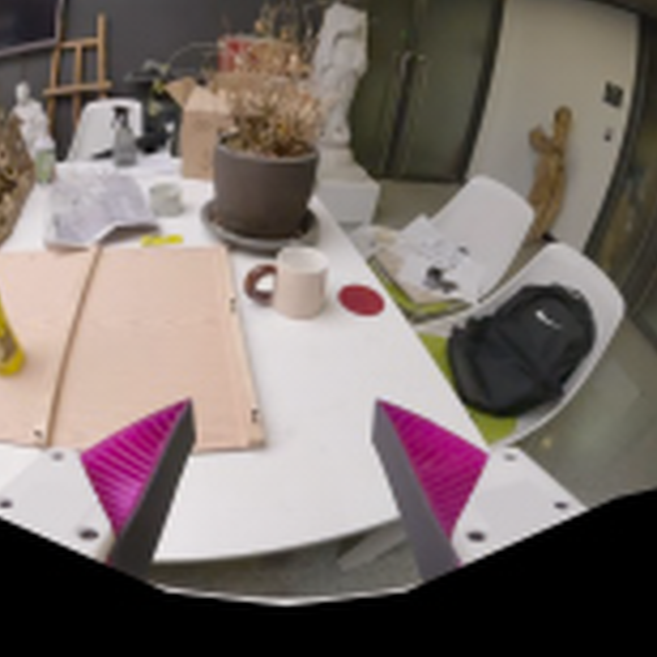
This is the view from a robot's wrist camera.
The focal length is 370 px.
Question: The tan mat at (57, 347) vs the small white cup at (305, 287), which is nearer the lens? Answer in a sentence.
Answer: It looks like the tan mat is nearer.

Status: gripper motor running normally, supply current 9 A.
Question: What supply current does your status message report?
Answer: 9 A

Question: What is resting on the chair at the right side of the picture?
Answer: A black backpack

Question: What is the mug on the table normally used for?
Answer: It is normally used for drinking hot drinks such as coffee or tea.

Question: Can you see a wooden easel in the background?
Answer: Yes, there is a wooden easel in the background.

